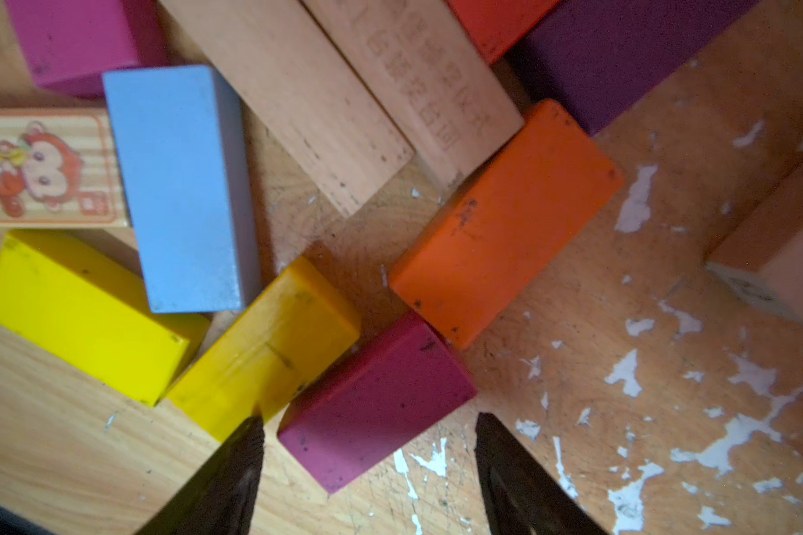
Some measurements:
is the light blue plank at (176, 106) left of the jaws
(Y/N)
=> Y
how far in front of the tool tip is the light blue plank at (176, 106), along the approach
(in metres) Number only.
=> 0.020
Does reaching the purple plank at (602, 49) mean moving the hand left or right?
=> right
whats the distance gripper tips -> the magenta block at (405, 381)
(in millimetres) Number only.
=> 21
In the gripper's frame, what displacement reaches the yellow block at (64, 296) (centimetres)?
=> 9.2 to the left, 4.0 up, 1.1 forward
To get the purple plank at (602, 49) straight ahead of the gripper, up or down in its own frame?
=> up
